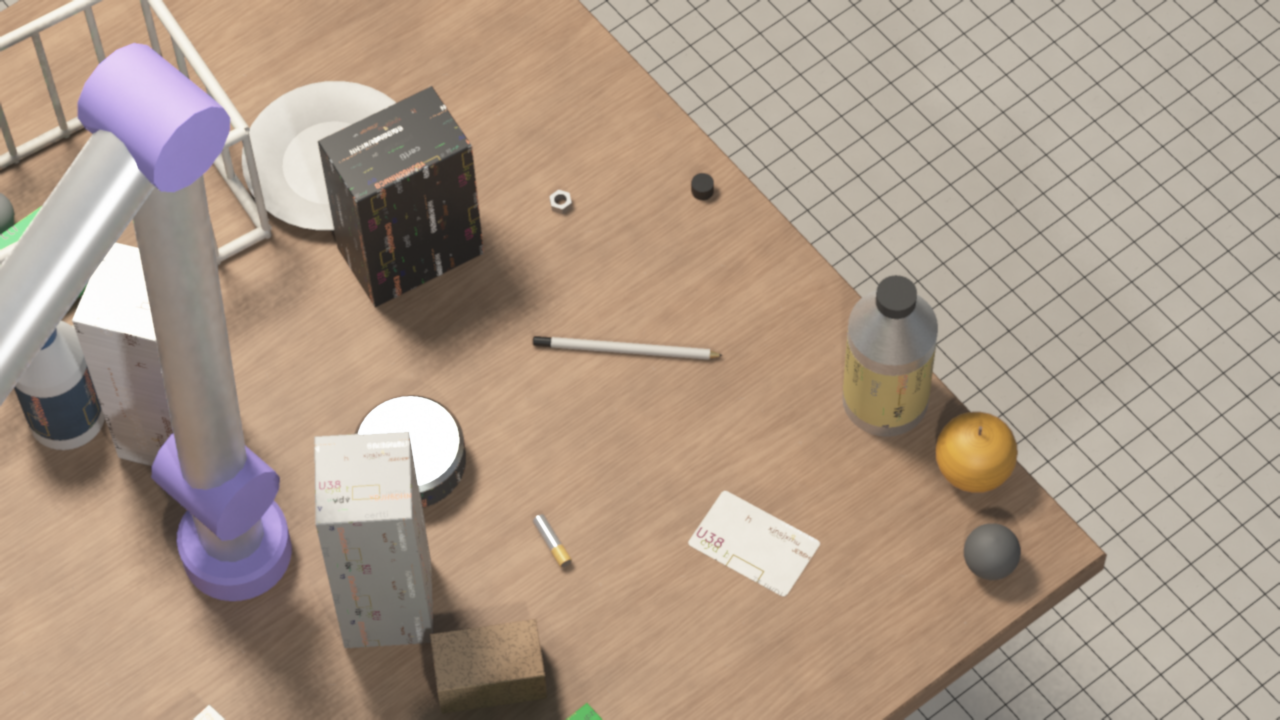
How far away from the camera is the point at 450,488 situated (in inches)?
95.71

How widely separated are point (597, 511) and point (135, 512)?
13.89 inches

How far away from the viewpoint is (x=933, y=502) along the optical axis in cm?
243.2

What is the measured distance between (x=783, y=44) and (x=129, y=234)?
109.9cm

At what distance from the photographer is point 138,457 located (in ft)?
8.039

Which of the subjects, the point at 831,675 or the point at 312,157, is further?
the point at 312,157

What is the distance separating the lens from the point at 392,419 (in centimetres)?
243.5

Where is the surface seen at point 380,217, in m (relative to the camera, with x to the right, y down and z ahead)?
(-0.197, -0.108, 2.422)

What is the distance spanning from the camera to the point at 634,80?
8.619 ft

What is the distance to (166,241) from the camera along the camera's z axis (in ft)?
6.597

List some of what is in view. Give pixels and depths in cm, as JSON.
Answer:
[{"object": "battery", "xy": [552, 541], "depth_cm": 240.9}, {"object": "nut", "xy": [560, 207], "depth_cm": 255.8}]

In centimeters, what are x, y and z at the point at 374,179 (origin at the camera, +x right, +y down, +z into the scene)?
(-19.9, -13.5, 239.6)

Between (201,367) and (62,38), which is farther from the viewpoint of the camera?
(62,38)

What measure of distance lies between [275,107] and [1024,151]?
106.6 cm

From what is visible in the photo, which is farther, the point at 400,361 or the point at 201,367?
the point at 400,361

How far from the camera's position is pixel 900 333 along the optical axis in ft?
7.713

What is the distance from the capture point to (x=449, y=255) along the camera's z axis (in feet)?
8.269

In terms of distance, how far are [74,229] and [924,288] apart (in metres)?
1.534
